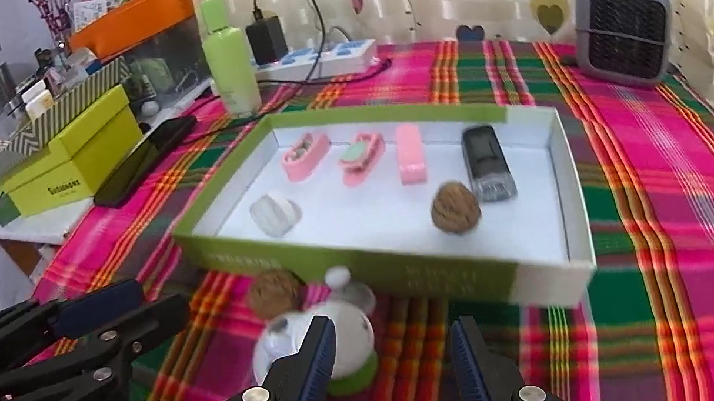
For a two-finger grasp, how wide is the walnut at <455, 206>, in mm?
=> Somewhere near 28 mm.
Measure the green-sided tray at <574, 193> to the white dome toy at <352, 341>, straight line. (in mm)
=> The distance is about 142 mm.
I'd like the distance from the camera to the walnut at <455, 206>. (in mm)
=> Somewhere near 194 mm.
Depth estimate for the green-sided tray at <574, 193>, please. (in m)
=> It's roughly 0.183 m from the lens.
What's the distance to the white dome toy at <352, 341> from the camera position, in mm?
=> Depth: 139 mm.
